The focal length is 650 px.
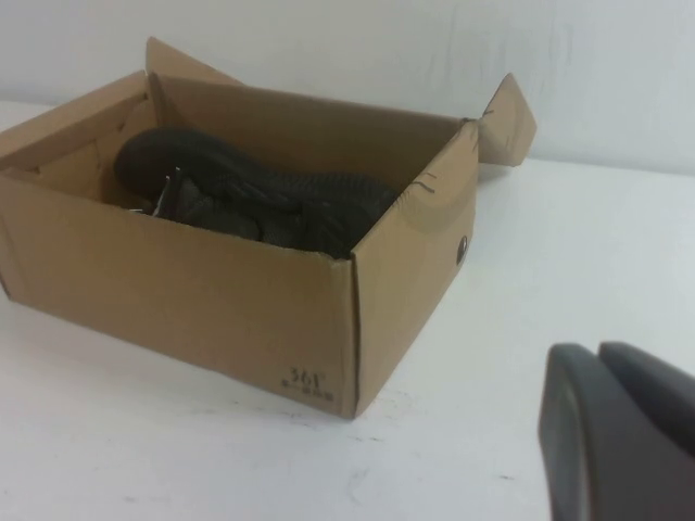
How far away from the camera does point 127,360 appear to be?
46.9cm

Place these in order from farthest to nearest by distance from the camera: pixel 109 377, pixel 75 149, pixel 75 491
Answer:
1. pixel 75 149
2. pixel 109 377
3. pixel 75 491

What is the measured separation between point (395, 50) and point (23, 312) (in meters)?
0.445

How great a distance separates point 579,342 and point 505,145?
21.7cm

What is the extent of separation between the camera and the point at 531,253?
0.566 metres

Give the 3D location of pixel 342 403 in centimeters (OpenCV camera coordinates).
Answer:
(0.3, 8.4, 40.5)

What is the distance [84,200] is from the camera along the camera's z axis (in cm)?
41.1

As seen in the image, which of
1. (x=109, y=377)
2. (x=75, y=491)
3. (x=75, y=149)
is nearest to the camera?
(x=75, y=491)

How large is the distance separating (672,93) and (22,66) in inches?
30.58

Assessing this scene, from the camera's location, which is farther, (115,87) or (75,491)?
(115,87)

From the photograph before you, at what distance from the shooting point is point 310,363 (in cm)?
39.6

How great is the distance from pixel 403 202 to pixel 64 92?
25.81 inches

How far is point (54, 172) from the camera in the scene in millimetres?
537

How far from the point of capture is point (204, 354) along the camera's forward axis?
44.6cm

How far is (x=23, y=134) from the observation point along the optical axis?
1.675 feet

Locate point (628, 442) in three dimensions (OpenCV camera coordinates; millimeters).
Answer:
(33, 20, 75)

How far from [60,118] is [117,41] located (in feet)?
1.016

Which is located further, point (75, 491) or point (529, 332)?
point (529, 332)

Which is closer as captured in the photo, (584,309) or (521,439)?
(521,439)

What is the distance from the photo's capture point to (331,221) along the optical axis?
0.485m

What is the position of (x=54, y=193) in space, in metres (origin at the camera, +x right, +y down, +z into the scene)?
(-0.181, -0.048, 0.422)

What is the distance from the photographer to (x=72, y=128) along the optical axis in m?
0.542

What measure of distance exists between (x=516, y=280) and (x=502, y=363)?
103 millimetres
